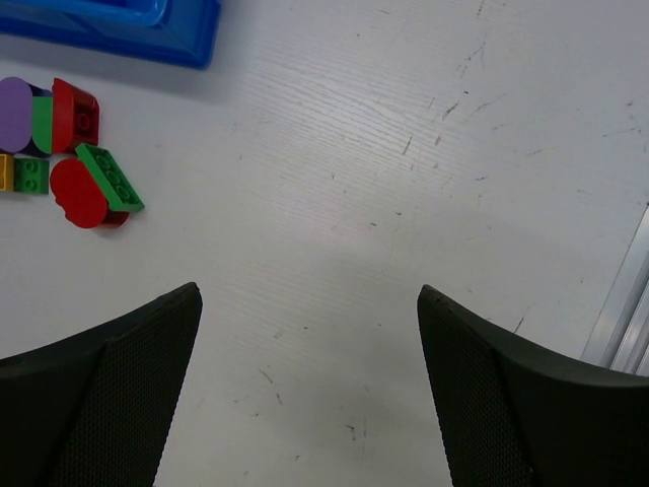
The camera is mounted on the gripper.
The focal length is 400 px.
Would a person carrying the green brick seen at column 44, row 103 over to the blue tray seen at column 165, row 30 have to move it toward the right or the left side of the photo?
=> right
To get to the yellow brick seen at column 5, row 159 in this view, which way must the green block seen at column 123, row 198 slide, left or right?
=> left
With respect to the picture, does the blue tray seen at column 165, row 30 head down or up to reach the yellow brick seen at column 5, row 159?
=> down
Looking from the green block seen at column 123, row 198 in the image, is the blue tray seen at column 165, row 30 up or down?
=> up
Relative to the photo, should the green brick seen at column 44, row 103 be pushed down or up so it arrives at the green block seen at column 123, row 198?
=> down
